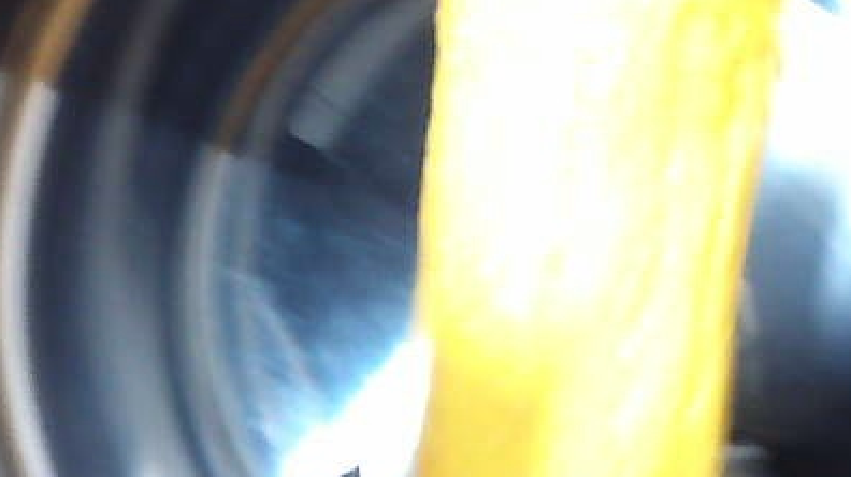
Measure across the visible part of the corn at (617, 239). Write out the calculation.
Actual size ≈ 3.8 cm
Edges: (420, 218), (744, 254)
Size in the image = √((744 - 420)² + (254 - 218)²) = 326 px
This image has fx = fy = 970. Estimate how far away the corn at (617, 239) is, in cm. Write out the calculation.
Depth = focal length · actual size / size in the image = 970 · 3.8 / 326 = 11.3 cm
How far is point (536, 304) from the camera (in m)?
0.11
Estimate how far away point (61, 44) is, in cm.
14.7
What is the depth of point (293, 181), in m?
0.18
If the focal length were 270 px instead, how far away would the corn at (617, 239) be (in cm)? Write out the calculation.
Depth = focal length · actual size / size in the image = 270 · 3.8 / 326 = 3.1 cm
